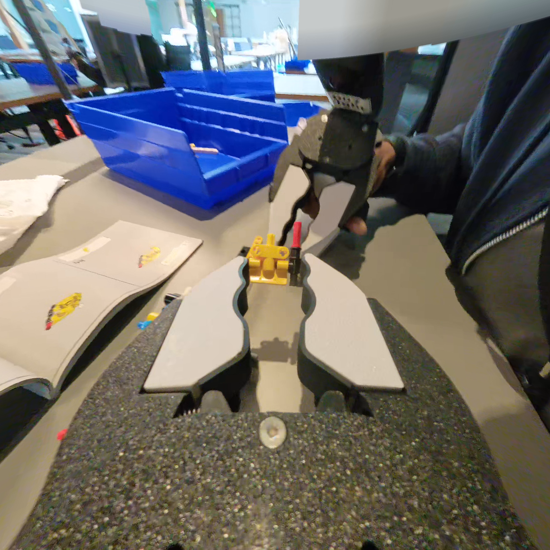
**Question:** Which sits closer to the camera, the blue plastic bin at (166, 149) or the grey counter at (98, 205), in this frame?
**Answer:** the blue plastic bin

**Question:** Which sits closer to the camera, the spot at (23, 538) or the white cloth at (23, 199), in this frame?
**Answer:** the spot at (23, 538)

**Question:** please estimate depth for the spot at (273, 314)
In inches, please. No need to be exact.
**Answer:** approx. 8 in

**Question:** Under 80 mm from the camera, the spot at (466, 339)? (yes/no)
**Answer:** no

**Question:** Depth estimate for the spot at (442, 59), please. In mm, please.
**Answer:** approx. 561 mm

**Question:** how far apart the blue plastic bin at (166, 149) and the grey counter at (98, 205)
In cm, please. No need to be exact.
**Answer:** approx. 15 cm

